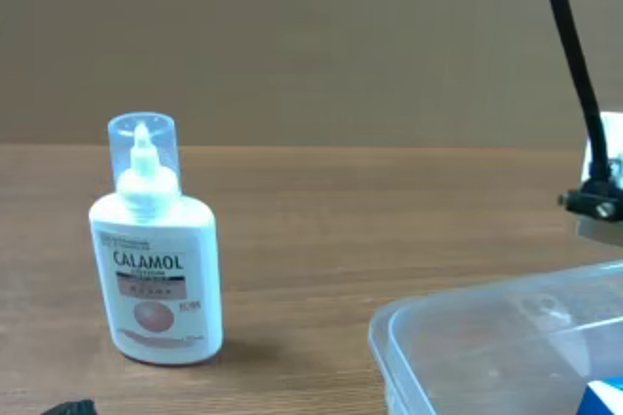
To fit around the white Calamol bottle, the fingers should spread 60 millimeters.
The distance separating the container located at column 493, row 353 and the white Calamol bottle located at column 152, row 224 is roughly 174 millimeters.
The distance from the camera to the container located at column 493, row 353 is 290 millimeters.
